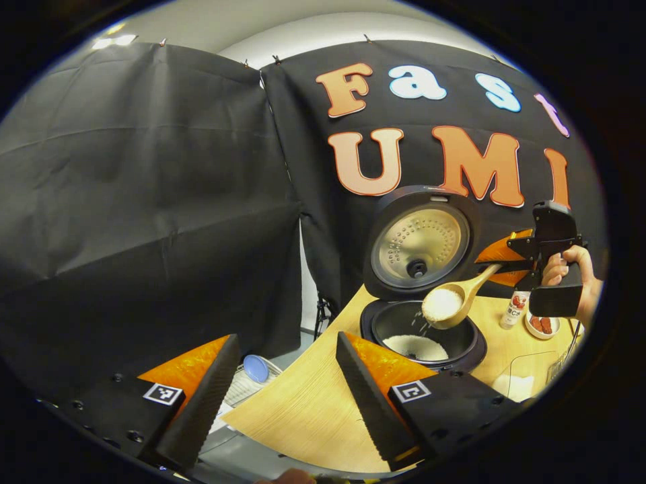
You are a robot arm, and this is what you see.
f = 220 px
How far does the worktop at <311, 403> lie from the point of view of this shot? 12.1 inches
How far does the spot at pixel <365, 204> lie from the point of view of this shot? 35.6 inches
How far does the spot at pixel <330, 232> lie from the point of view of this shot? 43.6 inches
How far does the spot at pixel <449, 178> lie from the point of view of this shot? 25.8 inches
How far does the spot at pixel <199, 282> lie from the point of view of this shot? 23.0 inches
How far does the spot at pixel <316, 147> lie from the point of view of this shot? 38.2 inches
